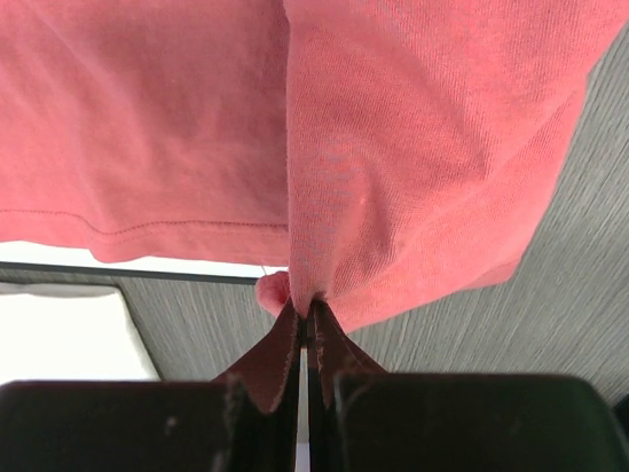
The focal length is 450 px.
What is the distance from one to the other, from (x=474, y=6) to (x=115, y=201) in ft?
0.554

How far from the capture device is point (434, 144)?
6.19 inches

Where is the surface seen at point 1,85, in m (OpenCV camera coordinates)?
(-0.123, -0.059, 0.177)

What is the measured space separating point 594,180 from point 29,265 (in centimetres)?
29.8

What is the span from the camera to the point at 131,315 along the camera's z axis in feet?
0.971

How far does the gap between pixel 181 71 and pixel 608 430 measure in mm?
168

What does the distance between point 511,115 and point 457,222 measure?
4.7cm

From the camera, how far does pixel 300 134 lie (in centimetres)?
14.9

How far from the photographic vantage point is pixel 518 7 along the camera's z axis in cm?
13.6

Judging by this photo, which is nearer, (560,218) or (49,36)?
(49,36)

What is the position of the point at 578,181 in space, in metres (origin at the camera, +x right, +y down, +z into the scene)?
(0.112, -0.023, 0.190)

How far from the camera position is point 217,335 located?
0.303 meters

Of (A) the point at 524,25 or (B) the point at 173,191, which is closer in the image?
(A) the point at 524,25

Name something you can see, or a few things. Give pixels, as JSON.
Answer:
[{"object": "board", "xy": [88, 259]}]

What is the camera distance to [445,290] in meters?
0.204

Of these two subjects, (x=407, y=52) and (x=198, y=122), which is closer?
(x=407, y=52)

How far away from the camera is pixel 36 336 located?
281mm

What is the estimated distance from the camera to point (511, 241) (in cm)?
19.6
